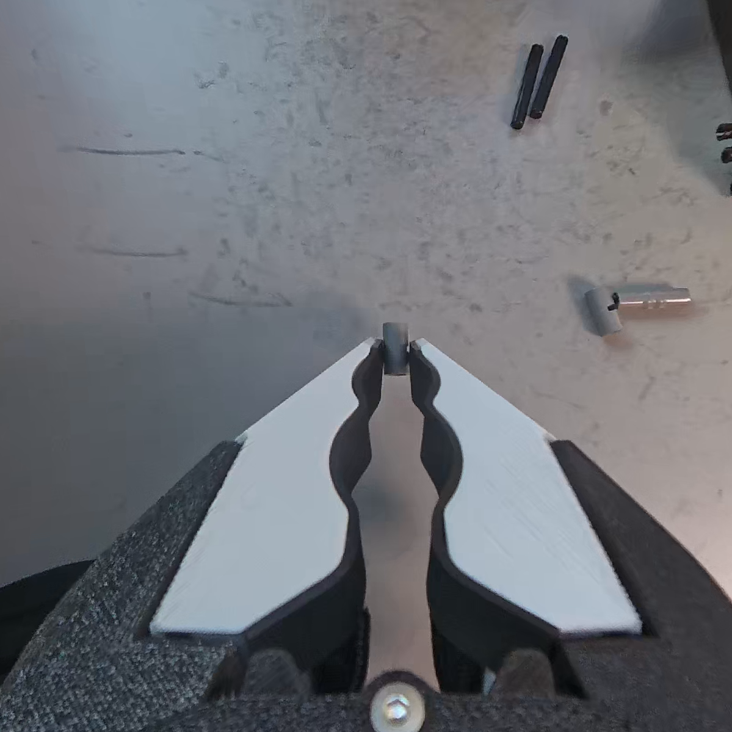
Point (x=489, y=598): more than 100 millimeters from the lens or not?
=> No.
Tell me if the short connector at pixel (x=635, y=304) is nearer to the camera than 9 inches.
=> Yes.
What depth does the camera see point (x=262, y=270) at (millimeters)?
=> Point (x=262, y=270) sits about 176 millimeters away.
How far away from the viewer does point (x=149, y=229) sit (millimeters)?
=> Around 181 millimeters.
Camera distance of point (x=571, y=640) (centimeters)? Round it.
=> Roughly 6 centimeters from the viewpoint.
